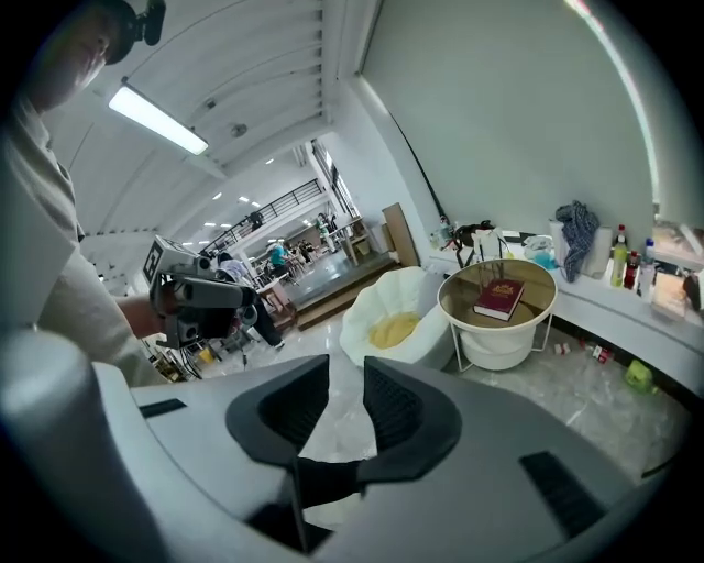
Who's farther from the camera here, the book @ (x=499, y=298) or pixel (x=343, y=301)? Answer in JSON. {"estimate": "pixel (x=343, y=301)"}
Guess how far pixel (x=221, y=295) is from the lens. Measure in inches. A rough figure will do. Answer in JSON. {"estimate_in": 7}
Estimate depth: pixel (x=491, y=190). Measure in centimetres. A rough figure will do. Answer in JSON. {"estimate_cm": 95}
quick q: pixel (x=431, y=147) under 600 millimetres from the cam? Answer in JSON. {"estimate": false}
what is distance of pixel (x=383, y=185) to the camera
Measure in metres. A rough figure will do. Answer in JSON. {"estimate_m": 2.11}
